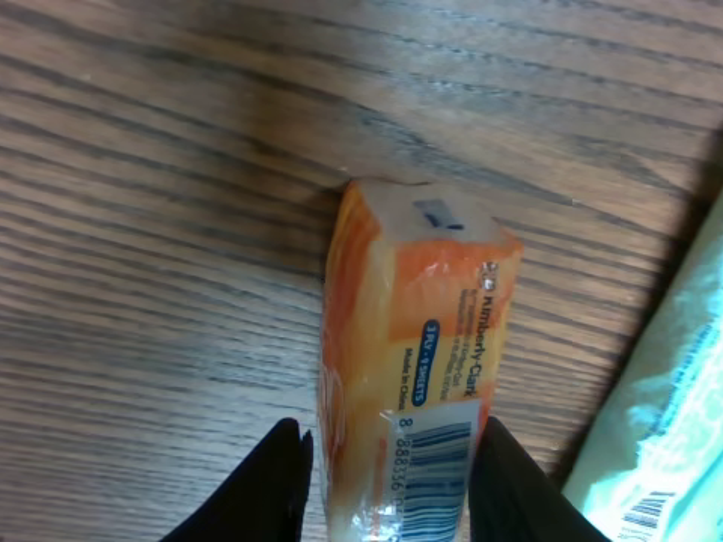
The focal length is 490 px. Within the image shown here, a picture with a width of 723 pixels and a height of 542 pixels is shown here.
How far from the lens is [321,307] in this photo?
12.5 centimetres

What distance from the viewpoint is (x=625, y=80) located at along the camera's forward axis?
11.2cm

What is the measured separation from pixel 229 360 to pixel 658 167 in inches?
4.72

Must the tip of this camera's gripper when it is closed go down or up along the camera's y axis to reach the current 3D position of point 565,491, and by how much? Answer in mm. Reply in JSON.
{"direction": "down", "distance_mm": 32}

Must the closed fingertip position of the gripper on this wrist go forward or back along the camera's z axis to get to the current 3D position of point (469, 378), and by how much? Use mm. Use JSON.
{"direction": "back", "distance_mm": 22}

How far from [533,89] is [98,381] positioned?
0.129 meters

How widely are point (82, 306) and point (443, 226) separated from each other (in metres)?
0.093

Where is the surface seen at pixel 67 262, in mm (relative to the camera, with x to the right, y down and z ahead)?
(-69, -2, 117)

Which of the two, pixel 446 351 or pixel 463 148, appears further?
pixel 463 148

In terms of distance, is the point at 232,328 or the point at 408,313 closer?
the point at 408,313

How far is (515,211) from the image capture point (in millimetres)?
120

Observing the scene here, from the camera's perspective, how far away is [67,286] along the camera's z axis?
119 millimetres

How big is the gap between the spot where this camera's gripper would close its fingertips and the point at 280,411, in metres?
0.047

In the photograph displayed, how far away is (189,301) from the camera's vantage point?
0.122 m

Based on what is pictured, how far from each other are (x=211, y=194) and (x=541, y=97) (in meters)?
0.080

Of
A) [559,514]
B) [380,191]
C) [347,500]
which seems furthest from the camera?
[380,191]

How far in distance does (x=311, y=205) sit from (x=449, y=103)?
1.57 inches

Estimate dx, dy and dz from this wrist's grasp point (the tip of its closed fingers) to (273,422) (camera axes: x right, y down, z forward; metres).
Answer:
(-0.027, 0.008, 0.040)

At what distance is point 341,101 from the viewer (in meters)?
0.110

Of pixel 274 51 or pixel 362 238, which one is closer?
pixel 362 238

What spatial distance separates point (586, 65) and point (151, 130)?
9.9cm

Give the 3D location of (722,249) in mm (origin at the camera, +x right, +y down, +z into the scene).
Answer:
(84, -5, 110)

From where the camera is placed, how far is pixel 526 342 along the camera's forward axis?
0.435 feet

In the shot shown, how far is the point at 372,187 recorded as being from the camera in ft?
0.346

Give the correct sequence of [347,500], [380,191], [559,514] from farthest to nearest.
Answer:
1. [380,191]
2. [347,500]
3. [559,514]

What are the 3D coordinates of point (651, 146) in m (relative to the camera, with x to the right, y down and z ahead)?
(0.072, -0.031, 0.117)

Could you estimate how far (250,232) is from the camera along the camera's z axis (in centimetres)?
11.8
